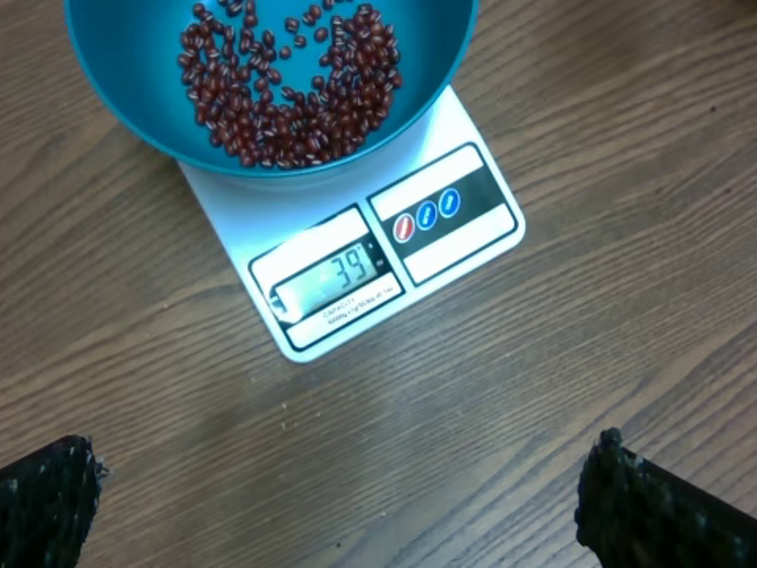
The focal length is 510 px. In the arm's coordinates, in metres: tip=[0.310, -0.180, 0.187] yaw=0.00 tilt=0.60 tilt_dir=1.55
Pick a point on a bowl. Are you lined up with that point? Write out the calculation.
Bowl: pixel (122, 30)
Going straight down, the gripper lands at: (341, 394)
Offset right in the image: about -0.102 m
Offset up in the image: about 0.166 m
Image right, in the arm's axes = (cos(yaw), sin(yaw)) = (cos(0.00), sin(0.00)) = (1.000, 0.000)
Image up, in the arm's axes = (-sin(yaw), cos(yaw)) = (0.000, 1.000)
Move = offset right * image right + offset up * image up = -0.102 * (1.000, 0.000) + 0.166 * (0.000, 1.000) = (-0.102, 0.166) m
Goal = tip + move = (0.310, -0.180) + (-0.102, 0.166) = (0.208, -0.014) m
Length of the move = sqrt((-0.102)^2 + 0.166^2) = 0.195 m
Lined up (within 0.02 m)? 0.195 >= 0.02, so no
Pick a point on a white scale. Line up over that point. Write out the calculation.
White scale: pixel (350, 237)
Going straight down, the gripper lands at: (341, 394)
Offset right in the image: about 0.004 m
Offset up in the image: about 0.084 m
Image right, in the arm's axes = (cos(yaw), sin(yaw)) = (cos(0.00), sin(0.00)) = (1.000, 0.000)
Image up, in the arm's axes = (-sin(yaw), cos(yaw)) = (0.000, 1.000)
Move = offset right * image right + offset up * image up = 0.004 * (1.000, 0.000) + 0.084 * (0.000, 1.000) = (0.004, 0.084) m
Goal = tip + move = (0.310, -0.180) + (0.004, 0.084) = (0.314, -0.096) m
Length of the move = sqrt(0.004^2 + 0.084^2) = 0.084 m
Lined up to begin with (within 0.02 m)? 0.084 >= 0.02, so no
